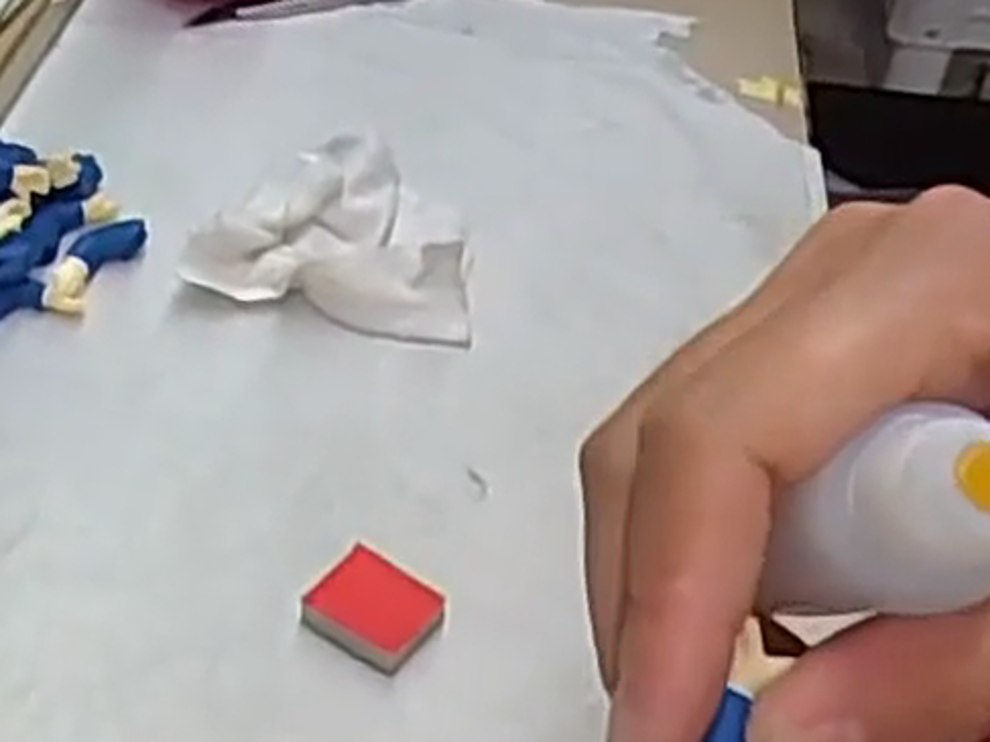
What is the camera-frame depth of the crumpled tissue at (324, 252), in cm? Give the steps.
Opposite edges: (180, 256), (471, 330)
True size across the line of sight ~ 7.4 cm
Size in the image = sqrt((471 - 180)**2 + (330 - 256)**2) = 300 px
Focal length ~ 1500 px
Distance from the camera = focal length * true size / size in the image = 1500 * 7.4 / 300 = 37.0 cm
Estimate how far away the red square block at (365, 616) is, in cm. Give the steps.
Opposite edges: (322, 576), (426, 641)
True size across the line of sight ~ 2.4 cm
Size in the image = sqrt((426 - 322)**2 + (641 - 576)**2) = 123 px
Distance from the camera = focal length * true size / size in the image = 1500 * 2.4 / 123 = 29.3 cm
